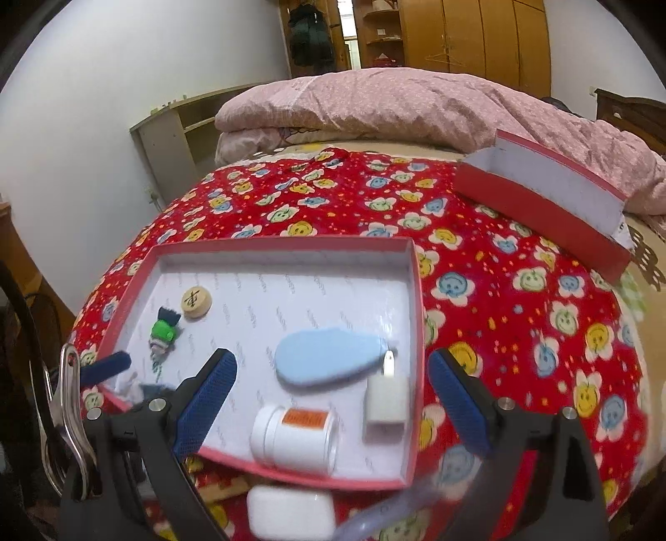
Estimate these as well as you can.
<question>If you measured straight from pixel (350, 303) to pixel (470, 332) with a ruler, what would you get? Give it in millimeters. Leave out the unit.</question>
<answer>98</answer>
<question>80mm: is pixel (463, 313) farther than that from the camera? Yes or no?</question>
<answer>yes</answer>
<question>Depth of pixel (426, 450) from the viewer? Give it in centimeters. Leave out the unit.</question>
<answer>13</answer>
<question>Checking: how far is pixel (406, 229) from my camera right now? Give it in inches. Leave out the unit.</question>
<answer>11</answer>
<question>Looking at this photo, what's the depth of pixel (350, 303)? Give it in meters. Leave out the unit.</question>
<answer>0.20</answer>
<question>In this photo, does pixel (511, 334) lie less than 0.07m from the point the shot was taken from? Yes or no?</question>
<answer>no</answer>
